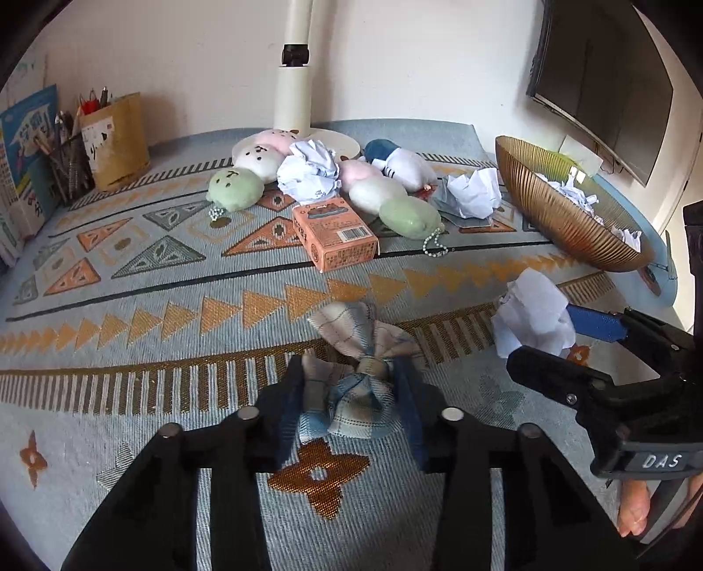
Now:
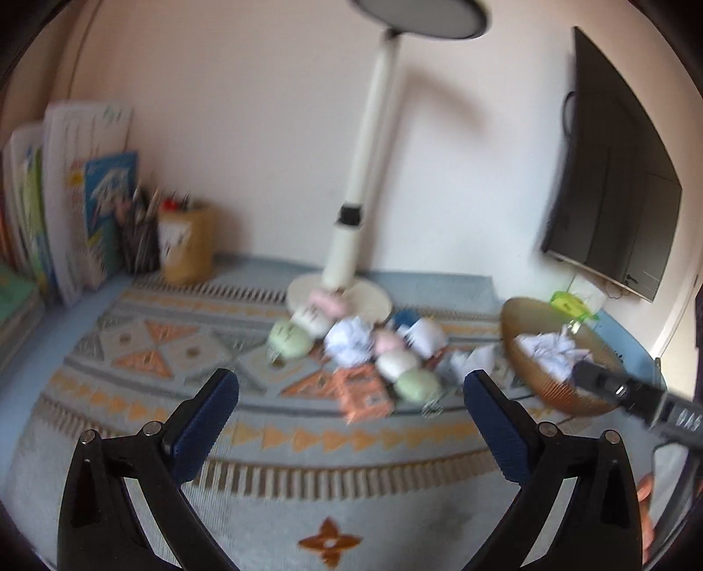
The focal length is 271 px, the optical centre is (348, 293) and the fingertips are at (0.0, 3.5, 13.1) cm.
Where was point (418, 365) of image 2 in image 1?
[406, 192]
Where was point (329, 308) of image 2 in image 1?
[279, 146]
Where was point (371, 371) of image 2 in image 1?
[342, 203]
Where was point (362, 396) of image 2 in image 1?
[334, 230]
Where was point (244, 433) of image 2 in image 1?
[177, 317]
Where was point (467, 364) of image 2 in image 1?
[469, 187]
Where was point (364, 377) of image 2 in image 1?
[334, 209]
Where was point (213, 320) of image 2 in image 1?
[147, 205]
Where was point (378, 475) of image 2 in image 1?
[376, 346]
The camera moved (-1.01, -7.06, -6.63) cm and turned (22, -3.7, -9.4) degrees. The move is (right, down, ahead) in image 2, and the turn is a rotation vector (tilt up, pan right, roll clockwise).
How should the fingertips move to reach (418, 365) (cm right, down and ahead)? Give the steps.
Match in image 1: (406, 192)
Lens distortion: too large to triangulate
Depth by eye ≈ 29.1 cm
Right of the camera ≈ 7.9 cm
Down from the camera ≈ 8.1 cm
From the fingertips = (right, down, depth) − fingertips = (7.9, 8.1, 29.1) − (0.0, 3.5, 13.1) = (7.9, 4.6, 16.0) cm
Between the fingers? no
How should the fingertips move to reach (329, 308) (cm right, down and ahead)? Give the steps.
Match in image 1: (279, 146)
Lens distortion: too large to triangulate
Depth by eye ≈ 33.1 cm
Right of the camera = (x − centre x) × depth ÷ focal length = (329 − 348) × 33.1 ÷ 271 = -2.3 cm
Down from the camera = (y − centre y) × depth ÷ focal length = (308 − 293) × 33.1 ÷ 271 = 1.8 cm
From the fingertips = (right, down, depth) − fingertips = (-2.3, 1.8, 33.1) − (0.0, 3.5, 13.1) = (-2.3, -1.7, 20.0) cm
Between the fingers? no
